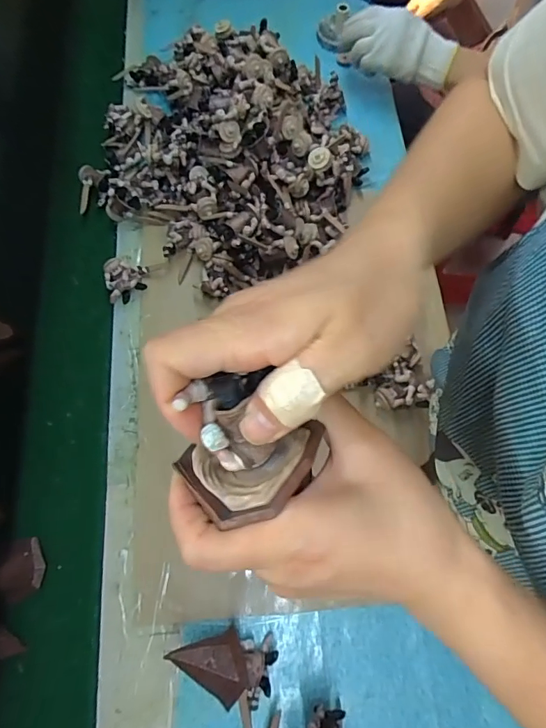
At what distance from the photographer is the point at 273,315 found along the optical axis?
0.555 ft

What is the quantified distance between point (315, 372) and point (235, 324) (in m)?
0.035

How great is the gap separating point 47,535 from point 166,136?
1.857 feet

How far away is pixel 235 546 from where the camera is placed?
0.175 meters

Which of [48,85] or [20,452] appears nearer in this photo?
[20,452]

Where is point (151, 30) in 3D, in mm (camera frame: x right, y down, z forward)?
(-230, -633, 847)

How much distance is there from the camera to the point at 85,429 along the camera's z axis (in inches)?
21.74

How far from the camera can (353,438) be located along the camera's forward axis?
0.202m

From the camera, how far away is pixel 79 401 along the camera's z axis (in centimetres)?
56.1

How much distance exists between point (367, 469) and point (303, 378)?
0.058 metres

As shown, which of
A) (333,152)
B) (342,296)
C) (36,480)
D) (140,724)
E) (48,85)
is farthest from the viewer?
(48,85)

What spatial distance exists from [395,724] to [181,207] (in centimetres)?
64.3

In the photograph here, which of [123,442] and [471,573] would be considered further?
[123,442]

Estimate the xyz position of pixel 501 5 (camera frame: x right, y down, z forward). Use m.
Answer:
(0.712, -1.117, 1.392)

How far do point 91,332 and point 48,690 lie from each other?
404 millimetres

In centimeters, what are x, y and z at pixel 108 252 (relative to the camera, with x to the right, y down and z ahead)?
(-23.2, -15.8, 63.1)

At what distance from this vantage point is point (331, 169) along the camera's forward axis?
58.2cm

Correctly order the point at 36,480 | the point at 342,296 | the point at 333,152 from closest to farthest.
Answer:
the point at 342,296
the point at 36,480
the point at 333,152

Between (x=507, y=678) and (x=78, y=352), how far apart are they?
550mm

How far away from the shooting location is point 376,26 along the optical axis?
0.656 m

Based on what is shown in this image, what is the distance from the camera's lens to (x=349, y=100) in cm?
76.8

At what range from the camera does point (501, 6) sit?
1397 mm

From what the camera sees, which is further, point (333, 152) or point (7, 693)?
point (333, 152)
